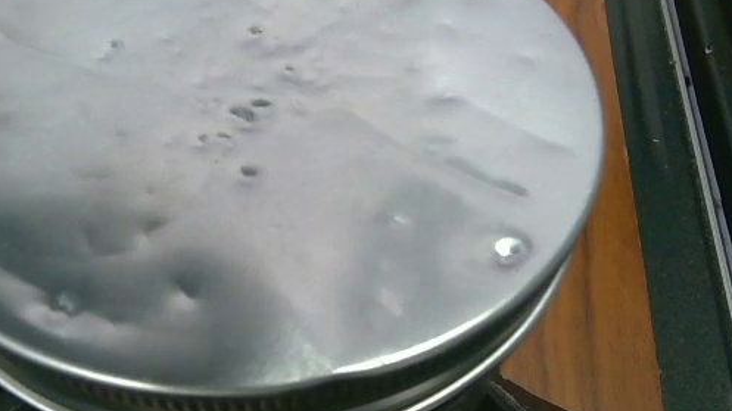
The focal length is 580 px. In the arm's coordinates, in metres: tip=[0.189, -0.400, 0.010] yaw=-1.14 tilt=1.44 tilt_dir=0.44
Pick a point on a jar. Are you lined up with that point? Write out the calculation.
Jar: pixel (245, 174)
Going straight down, the gripper lands at: (279, 361)
Gap right in the image ≈ 0.005 m (measured parallel to the ground, though from here the point appears left of the landing spot)
Gap up in the image ≈ -0.022 m (measured parallel to the ground, though from here the point appears above the landing spot)
Image right, in the arm's axes = (cos(yaw), sin(yaw)) = (cos(-1.14), sin(-1.14)) = (0.418, -0.909)
Image up, in the arm's axes = (-sin(yaw), cos(yaw)) = (0.909, 0.418)
Move = gap right × image right + gap up × image up = 0.005 × (0.418, -0.909) + (-0.022) × (0.909, 0.418) = (-0.018, -0.014) m
Target = tip + move = (0.189, -0.400) + (-0.018, -0.014) = (0.171, -0.414) m
Length of the move = √((-0.018)² + (-0.014)²) = 0.023 m
Lined up (within 0.02 m)? 0.023 ≥ 0.02, so no
